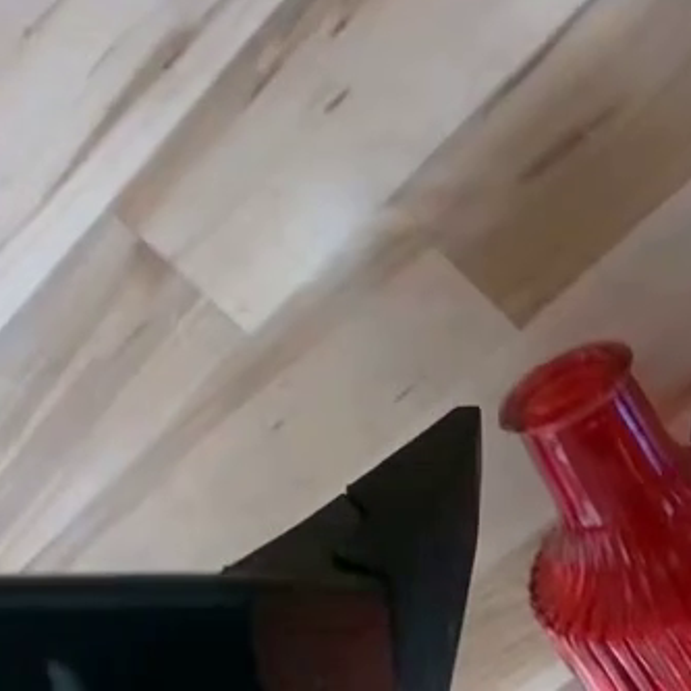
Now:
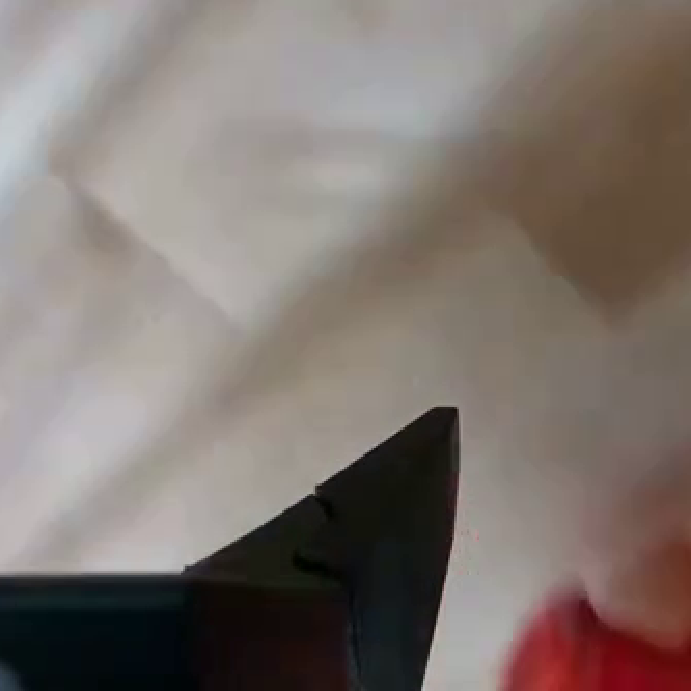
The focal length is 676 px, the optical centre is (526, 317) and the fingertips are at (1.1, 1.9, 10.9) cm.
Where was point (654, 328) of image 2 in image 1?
[555, 324]
